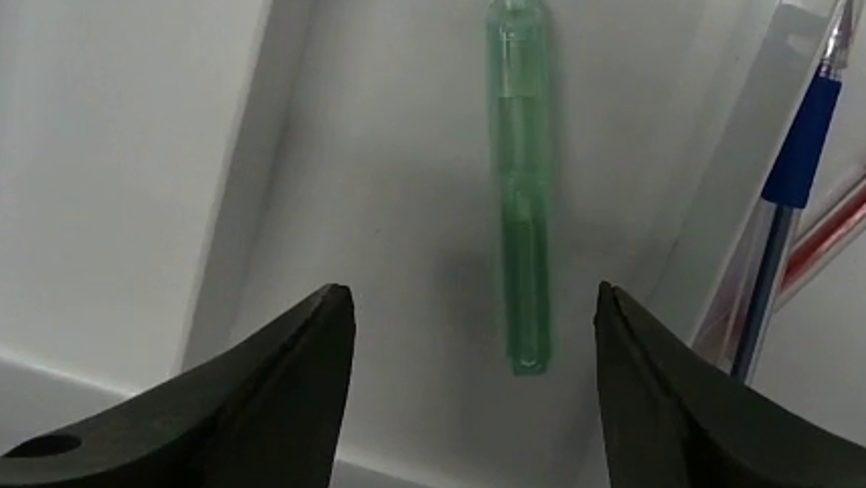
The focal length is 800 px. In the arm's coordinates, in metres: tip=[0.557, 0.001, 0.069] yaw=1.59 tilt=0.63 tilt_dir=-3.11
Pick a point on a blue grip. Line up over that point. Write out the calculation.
Blue grip: at (792, 177)
Going straight down, the gripper lands at: (483, 232)
Error right in the picture ≈ 0.070 m
Error up in the picture ≈ 0.018 m
Picture right, in the arm's axes = (cos(yaw), sin(yaw)) = (cos(1.59), sin(1.59)) = (-0.019, 1.000)
Picture up, in the arm's axes = (-sin(yaw), cos(yaw)) = (-1.000, -0.019)
Move = error right * picture right + error up * picture up = 0.070 * (-0.019, 1.000) + 0.018 * (-1.000, -0.019) = (-0.019, 0.070) m
Target = tip + move = (0.557, 0.001) + (-0.019, 0.070) = (0.538, 0.071) m
Distance to move = sqrt((-0.019)^2 + 0.070^2) = 0.073 m
Lined up to begin with (within 0.02 m)? 0.073 >= 0.02, so no
